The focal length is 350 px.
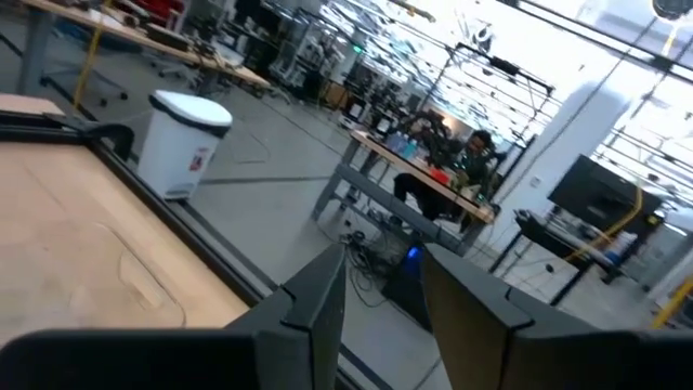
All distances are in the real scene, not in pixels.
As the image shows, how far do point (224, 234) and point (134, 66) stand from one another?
9.571 feet

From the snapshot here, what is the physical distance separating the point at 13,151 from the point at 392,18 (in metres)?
5.17

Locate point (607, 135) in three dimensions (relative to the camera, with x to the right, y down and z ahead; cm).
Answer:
(301.5, -70.8, 403.7)

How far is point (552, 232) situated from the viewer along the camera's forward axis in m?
2.52

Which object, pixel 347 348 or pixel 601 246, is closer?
pixel 347 348

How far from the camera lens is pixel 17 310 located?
34.9 centimetres

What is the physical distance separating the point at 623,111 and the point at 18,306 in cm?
512.1

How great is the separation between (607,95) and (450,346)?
5.07 m

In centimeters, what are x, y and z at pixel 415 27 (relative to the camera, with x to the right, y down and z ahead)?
(93.3, -235.5, 486.5)

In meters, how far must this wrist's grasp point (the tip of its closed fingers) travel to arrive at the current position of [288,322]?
0.05

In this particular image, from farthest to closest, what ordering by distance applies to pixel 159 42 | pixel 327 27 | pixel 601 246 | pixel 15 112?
1. pixel 327 27
2. pixel 601 246
3. pixel 159 42
4. pixel 15 112

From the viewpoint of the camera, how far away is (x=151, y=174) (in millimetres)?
1952

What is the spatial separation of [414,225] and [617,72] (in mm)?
3330

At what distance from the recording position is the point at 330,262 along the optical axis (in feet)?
0.29

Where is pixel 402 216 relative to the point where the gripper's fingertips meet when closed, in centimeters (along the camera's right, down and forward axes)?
(39.8, 12.6, 255.2)

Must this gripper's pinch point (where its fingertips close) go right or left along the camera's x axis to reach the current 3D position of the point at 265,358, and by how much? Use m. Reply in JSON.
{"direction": "left", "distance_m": 0.019}

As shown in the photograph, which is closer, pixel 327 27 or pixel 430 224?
pixel 430 224

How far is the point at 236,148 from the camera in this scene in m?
3.39

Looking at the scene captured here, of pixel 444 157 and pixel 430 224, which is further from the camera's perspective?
pixel 444 157

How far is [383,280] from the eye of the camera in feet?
8.72

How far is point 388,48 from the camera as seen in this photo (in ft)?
16.55

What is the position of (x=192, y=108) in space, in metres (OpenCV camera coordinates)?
(-0.856, -0.483, 1.919)

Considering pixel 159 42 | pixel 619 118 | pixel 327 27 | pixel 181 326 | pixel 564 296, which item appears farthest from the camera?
pixel 327 27

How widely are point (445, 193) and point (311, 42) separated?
3973mm

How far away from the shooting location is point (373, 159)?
3.11m

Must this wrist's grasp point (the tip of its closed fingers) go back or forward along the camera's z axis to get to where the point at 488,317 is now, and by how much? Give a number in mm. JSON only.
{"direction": "back", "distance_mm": 45}

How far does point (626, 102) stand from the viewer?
3.95m
